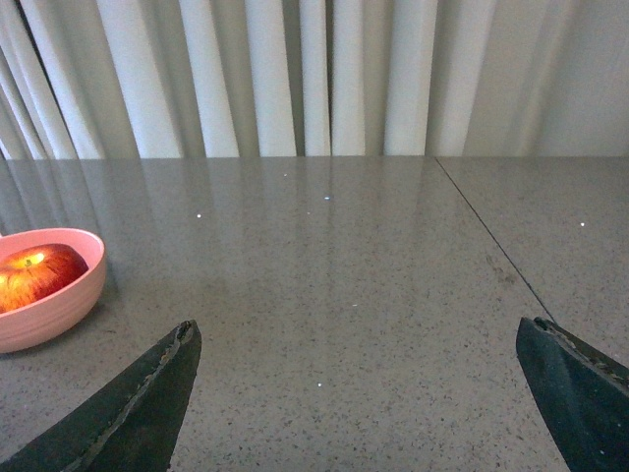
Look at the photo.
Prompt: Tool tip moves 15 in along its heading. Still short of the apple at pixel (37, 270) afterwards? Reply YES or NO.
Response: NO

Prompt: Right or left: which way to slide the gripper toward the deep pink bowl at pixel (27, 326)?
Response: left

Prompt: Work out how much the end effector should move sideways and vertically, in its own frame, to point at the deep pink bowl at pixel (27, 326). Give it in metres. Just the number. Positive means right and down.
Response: (-0.222, 0.129)

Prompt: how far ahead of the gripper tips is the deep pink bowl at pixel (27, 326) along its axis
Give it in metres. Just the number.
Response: 0.140

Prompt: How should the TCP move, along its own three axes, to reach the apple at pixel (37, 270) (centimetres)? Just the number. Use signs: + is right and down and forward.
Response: (-23.4, 11.0, 18.4)

